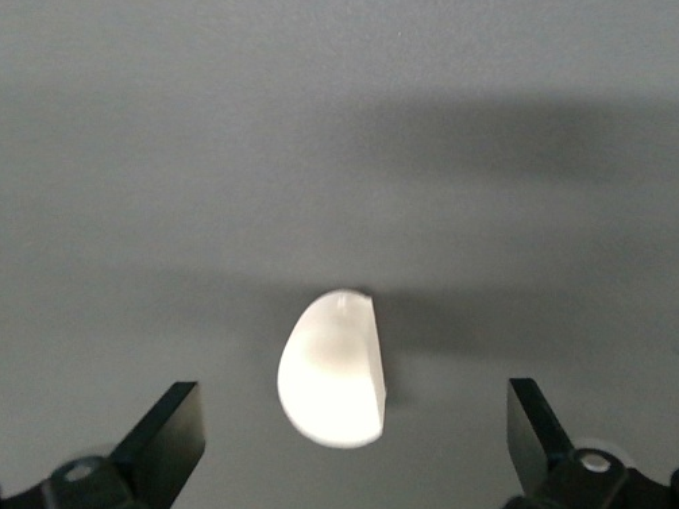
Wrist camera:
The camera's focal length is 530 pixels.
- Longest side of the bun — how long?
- Approx. 6.8 centimeters.
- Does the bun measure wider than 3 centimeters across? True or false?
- True.
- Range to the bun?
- Approx. 22.5 centimeters.
